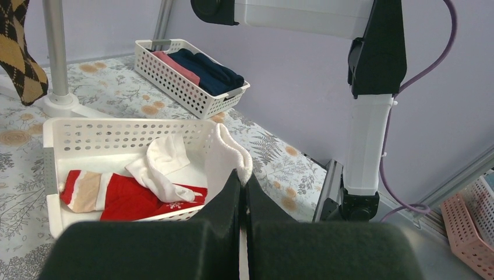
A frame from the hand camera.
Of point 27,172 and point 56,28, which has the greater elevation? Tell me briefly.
Point 56,28 is higher.
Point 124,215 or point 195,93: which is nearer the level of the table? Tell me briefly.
It's point 124,215.
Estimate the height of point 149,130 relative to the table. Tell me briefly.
It's 61 millimeters up.
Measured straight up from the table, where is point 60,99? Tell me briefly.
It's 37 millimeters up.
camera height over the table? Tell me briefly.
The camera is at 378 millimeters.
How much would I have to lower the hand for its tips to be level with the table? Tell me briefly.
The drop is 282 millimeters.
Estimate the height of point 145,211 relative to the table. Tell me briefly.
Its height is 17 millimeters.
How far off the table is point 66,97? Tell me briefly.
Its height is 40 millimeters.
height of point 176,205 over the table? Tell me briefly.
Its height is 39 millimeters.
